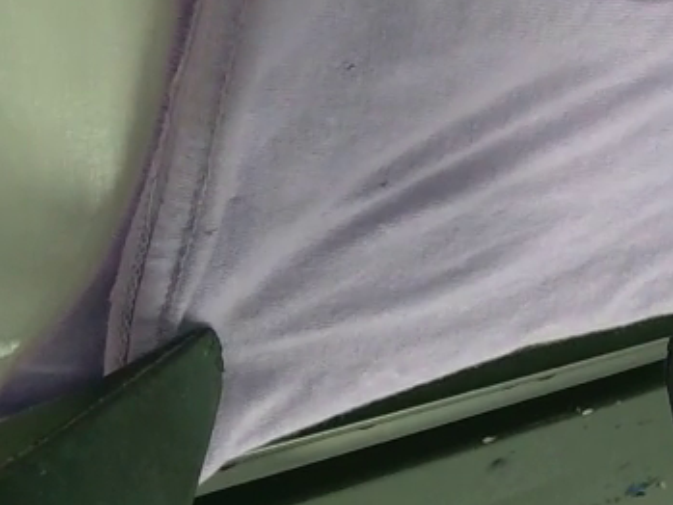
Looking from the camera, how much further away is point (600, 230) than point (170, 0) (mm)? 74
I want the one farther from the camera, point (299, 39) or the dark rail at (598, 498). dark rail at (598, 498)
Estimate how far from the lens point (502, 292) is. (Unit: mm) 182
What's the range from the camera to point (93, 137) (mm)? 121
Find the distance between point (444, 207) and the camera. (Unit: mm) 158
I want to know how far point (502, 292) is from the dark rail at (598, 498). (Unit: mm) 144
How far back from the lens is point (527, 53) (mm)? 144
